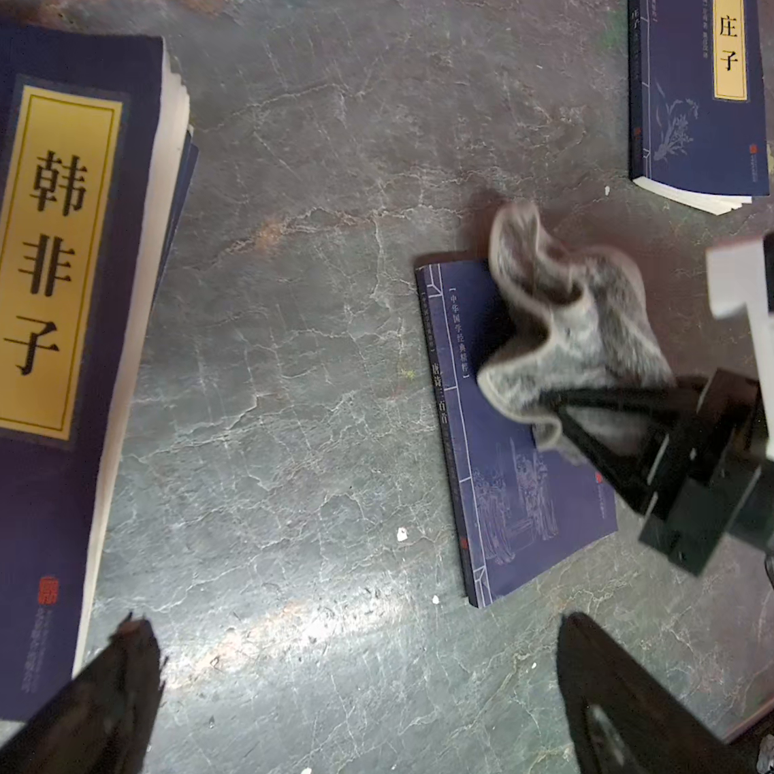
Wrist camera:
Along the line the hand is pointing, how far ahead of the fingertips does the grey cloth at x=559, y=329 lie? (Unit: mm)

168 mm

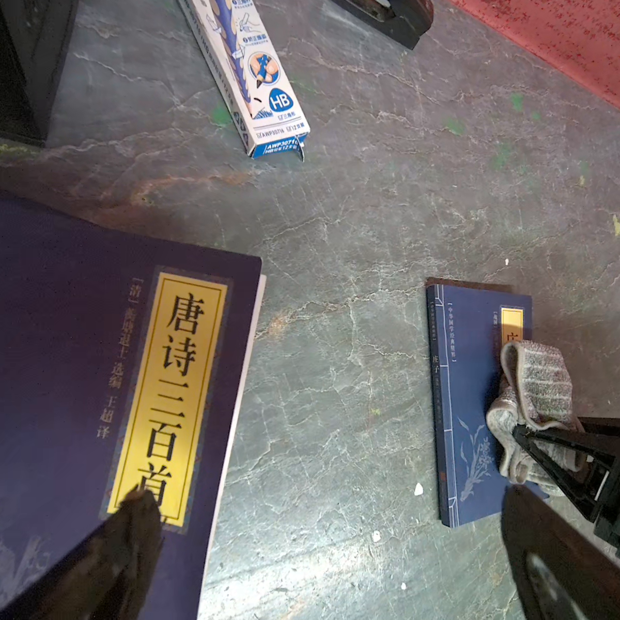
Along the line the hand is pointing, how far ahead of the fingertips does the dark purple book at x=26, y=375 lie? (Unit: mm)

47 mm

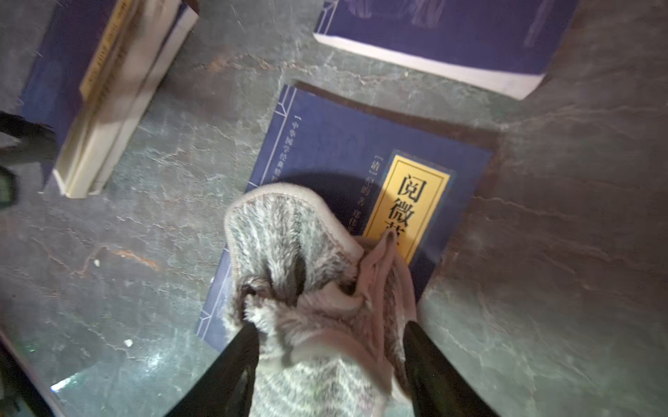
Along the line the hand is pointing, how far ahead of the fingertips does the crumpled grey fleece cloth at x=289, y=246 lie? (Unit: mm)

54 mm

